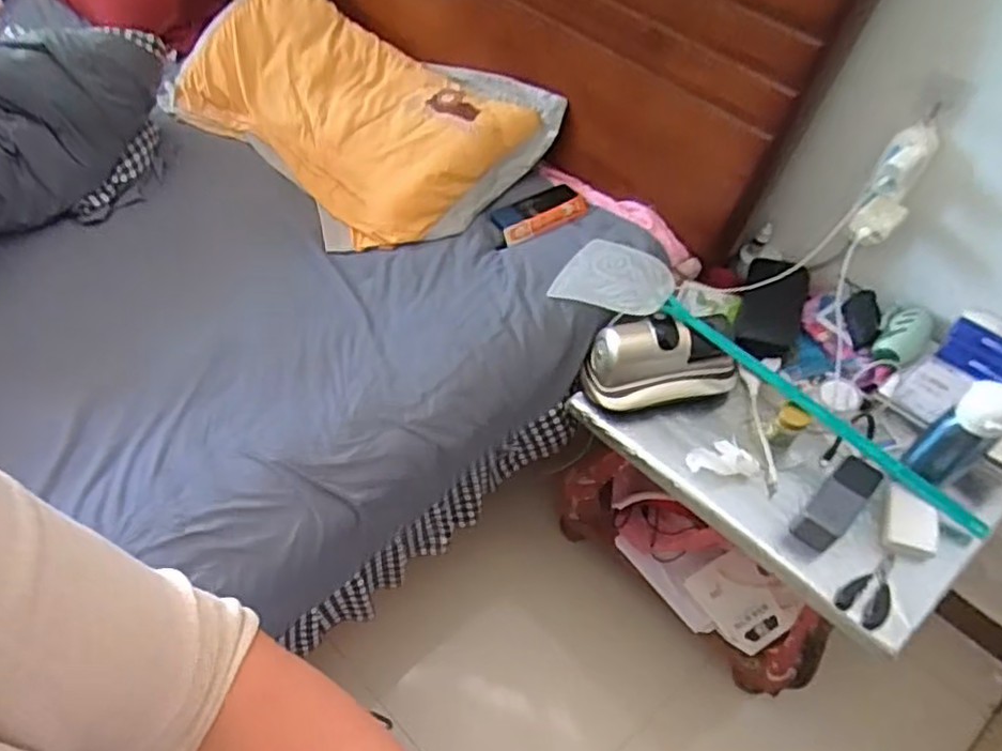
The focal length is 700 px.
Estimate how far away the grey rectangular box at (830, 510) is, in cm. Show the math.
Endpoints: (867, 463), (805, 546)
True size: about 14.7 cm
Apparent size = sqrt((867 - 805)^2 + (546 - 463)^2) = 104 px
Distance from the camera = focal length * true size / apparent size = 700 * 14.7 / 104 = 98.9 cm
